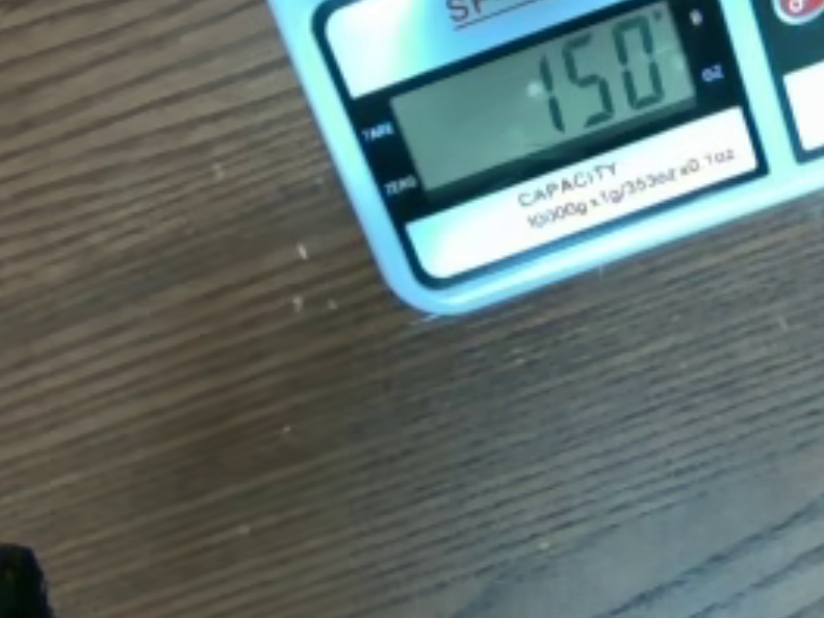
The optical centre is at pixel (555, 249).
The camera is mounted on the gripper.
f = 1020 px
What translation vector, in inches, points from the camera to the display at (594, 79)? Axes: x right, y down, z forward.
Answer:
(0.3, -1.2, 7.1)
